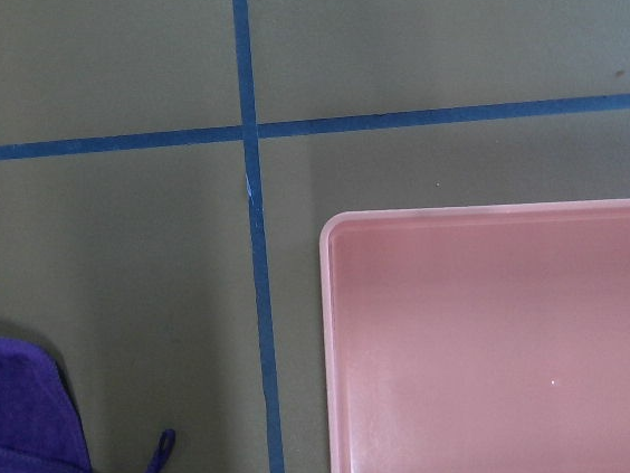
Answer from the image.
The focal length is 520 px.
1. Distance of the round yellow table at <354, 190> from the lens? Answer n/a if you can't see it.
n/a
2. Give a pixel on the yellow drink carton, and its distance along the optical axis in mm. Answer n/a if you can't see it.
n/a
3. Estimate the real-world distance between point <273, 92> and point <418, 44>.
roughly 105 mm
4. Where in the image can you see the pink tray? Answer n/a if you can't see it.
<498, 338>
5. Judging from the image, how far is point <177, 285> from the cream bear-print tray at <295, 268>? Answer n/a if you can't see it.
n/a
